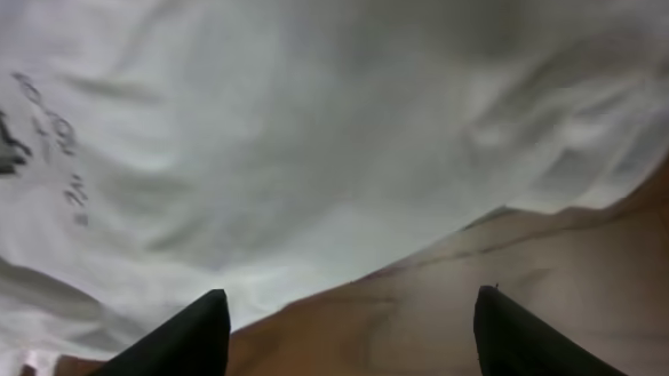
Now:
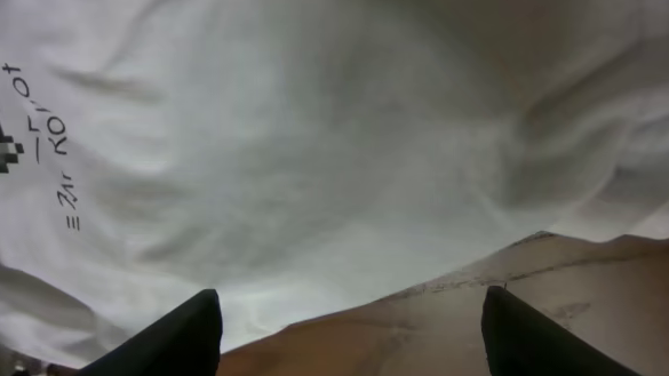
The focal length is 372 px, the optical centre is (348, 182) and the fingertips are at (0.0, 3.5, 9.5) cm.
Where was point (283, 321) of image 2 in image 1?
[281, 301]
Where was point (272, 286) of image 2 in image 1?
[270, 268]
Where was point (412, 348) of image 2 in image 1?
[399, 320]
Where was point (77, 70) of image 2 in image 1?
[83, 76]
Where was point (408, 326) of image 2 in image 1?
[394, 299]
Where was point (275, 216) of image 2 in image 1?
[269, 204]
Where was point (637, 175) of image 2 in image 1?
[579, 154]
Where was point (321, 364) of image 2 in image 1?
[318, 338]
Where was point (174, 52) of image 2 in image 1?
[174, 57]
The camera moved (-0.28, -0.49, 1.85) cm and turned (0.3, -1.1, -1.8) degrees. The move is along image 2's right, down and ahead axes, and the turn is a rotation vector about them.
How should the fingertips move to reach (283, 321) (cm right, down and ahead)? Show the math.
In image 1: (281, 301)
Lens distortion: small
Without the rotation = (281, 301) rotated by (-0.3, 1.1, 1.8) degrees = (285, 301)
Parallax in y = 301 - 321 = -20 px
Pixels from centre = 301 - 182 = 119 px
Depth = (focal length × move down - pixels from centre × move ahead) / parallax = (372 × (-0.49) - 119 × 1.85) / (-20) = (-182.28 - 220.15) / (-20) = -402.43 / (-20) = 20.1 cm
Right of the camera = (x - centre x) × depth / focal length = (283 - 348) × 20.1 / 372 = -3.5 cm
Down from the camera = (y - centre y) × depth / focal length = (321 - 182) × 20.1 / 372 = 7.5 cm
From the fingertips = (right, down, depth) - fingertips = (-3.5, 7.5, 20.1) - (0.0, 3.5, 9.5) = (-3.5, 4.0, 10.6) cm
Between the fingers? no
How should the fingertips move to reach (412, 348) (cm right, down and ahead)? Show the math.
In image 1: (399, 320)
Lens distortion: small
Without the rotation = (399, 320) rotated by (-0.3, 1.1, 1.8) degrees = (402, 324)
Parallax in y = 324 - 348 = -24 px
Pixels from centre = 324 - 182 = 142 px
Depth = (focal length × move down - pixels from centre × move ahead) / parallax = (372 × (-0.49) - 142 × 1.85) / (-24) = (-182.28 - 262.7) / (-24) = -444.98 / (-24) = 18.5 cm
Right of the camera = (x - centre x) × depth / focal length = (412 - 348) × 18.5 / 372 = 3.2 cm
Down from the camera = (y - centre y) × depth / focal length = (348 - 182) × 18.5 / 372 = 8.3 cm
From the fingertips = (right, down, depth) - fingertips = (3.2, 8.3, 18.5) - (0.0, 3.5, 9.5) = (3.2, 4.8, 9.0) cm
Between the fingers? no
